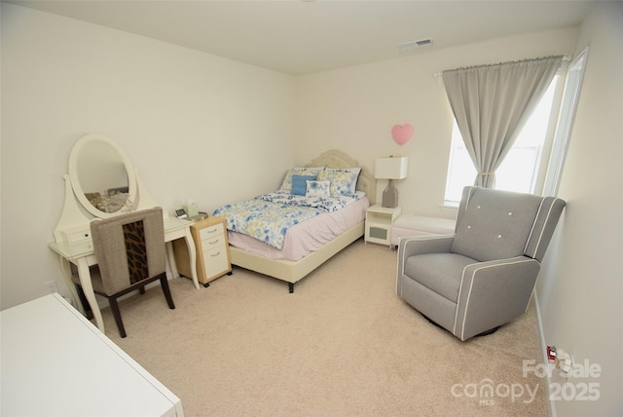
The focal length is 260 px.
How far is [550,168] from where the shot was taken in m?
2.64

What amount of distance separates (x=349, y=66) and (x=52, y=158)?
339 centimetres

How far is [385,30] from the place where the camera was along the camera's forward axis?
2406mm

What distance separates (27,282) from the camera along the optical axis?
1981 mm

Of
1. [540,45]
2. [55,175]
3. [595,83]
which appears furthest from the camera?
[540,45]

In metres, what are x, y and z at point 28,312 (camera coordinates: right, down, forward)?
(-1.19, 0.43, 1.10)

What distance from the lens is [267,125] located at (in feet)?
12.7

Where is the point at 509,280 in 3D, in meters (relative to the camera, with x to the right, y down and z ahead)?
(1.33, 0.48, 1.76)

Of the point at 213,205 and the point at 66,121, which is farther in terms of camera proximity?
the point at 213,205

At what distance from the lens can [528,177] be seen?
9.46ft

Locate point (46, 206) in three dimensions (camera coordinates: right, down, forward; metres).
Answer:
(-2.04, -0.02, 2.02)

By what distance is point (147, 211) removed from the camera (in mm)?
2029

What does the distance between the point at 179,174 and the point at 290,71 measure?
226 cm

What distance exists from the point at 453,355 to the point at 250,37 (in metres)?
3.12

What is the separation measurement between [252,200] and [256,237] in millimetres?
1014

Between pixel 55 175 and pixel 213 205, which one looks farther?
pixel 213 205

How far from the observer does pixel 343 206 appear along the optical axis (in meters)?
3.25

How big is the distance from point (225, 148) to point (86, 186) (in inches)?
57.9

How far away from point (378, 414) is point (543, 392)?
0.98 metres

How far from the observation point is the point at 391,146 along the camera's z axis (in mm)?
3590

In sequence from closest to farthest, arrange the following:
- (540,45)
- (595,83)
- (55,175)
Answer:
(595,83) → (55,175) → (540,45)

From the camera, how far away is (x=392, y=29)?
239 cm

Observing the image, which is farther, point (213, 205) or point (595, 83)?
point (213, 205)
